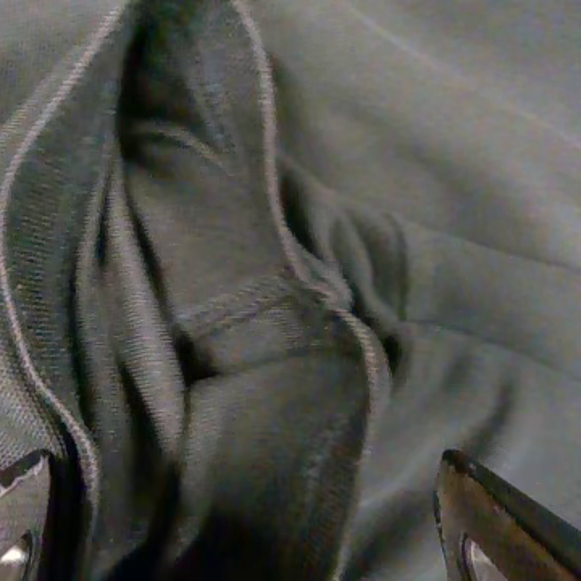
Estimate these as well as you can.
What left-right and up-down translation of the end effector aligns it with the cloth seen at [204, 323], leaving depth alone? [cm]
left 1.1 cm, then up 0.8 cm
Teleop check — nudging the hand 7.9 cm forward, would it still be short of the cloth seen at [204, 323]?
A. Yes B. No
B.
